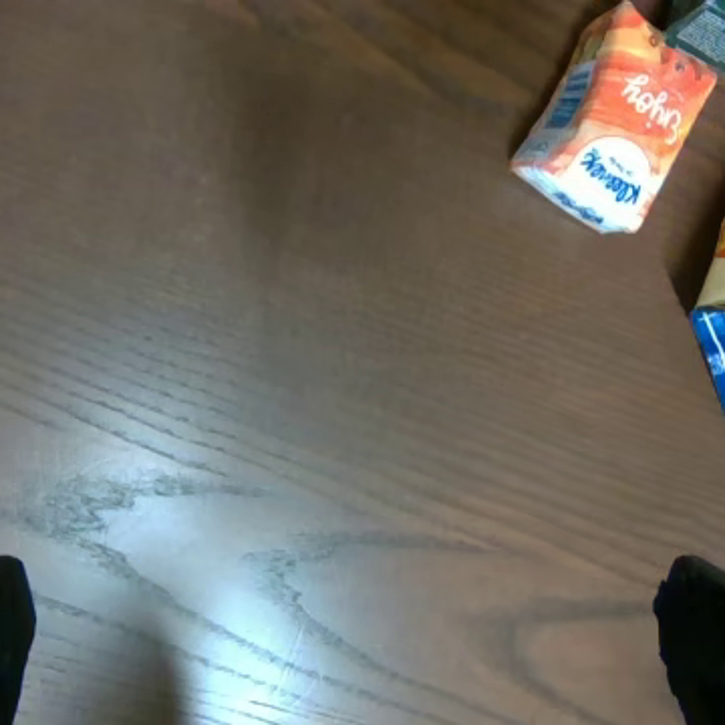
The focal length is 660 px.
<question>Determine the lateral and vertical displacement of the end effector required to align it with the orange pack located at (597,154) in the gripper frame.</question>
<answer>It's 98 millimetres to the right and 35 millimetres up in the gripper's frame.</answer>
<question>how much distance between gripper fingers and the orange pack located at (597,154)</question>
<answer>213 millimetres away.</answer>
